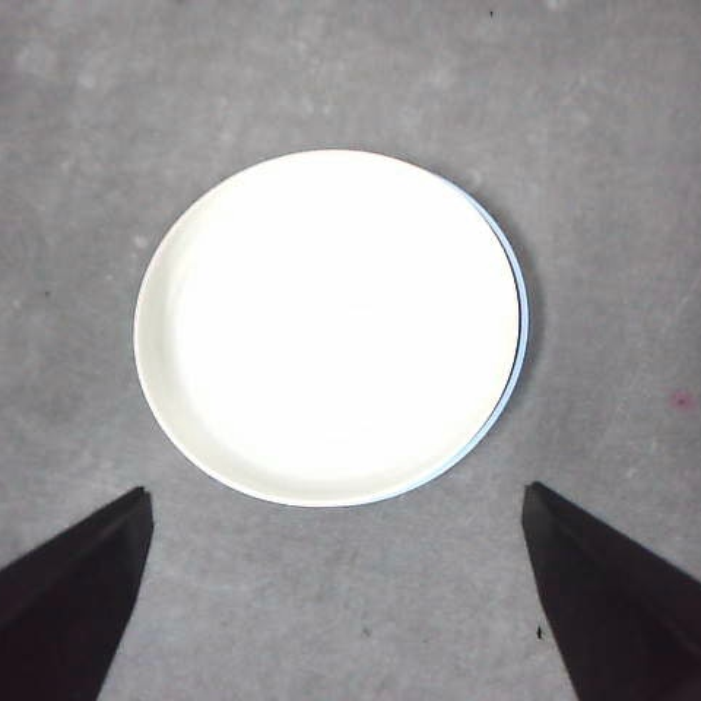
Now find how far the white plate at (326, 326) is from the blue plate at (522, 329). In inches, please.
roughly 4.2 in

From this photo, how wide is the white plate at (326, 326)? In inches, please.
roughly 8.8 in

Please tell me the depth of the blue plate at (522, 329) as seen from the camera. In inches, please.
roughly 13.3 in

